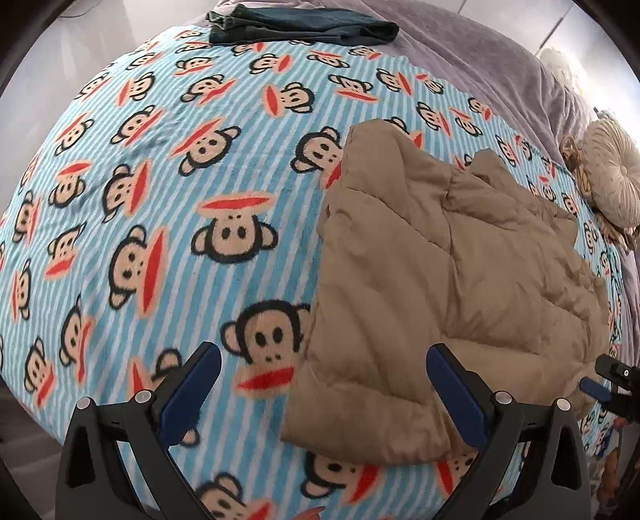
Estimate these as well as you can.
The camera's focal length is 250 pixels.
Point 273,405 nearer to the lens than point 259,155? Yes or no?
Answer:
Yes
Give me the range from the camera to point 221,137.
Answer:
23.0cm
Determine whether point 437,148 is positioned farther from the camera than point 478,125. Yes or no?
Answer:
No
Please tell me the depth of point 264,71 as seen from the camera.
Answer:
27.6cm
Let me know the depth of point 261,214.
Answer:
21.5cm
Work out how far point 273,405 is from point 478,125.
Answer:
56.9cm
